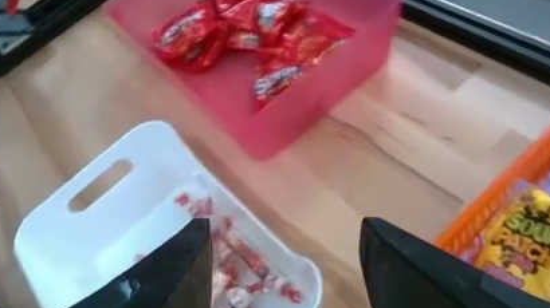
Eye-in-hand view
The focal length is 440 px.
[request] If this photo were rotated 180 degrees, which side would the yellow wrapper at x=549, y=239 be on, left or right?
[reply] Left.
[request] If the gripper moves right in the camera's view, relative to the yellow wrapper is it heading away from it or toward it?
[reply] Toward it.
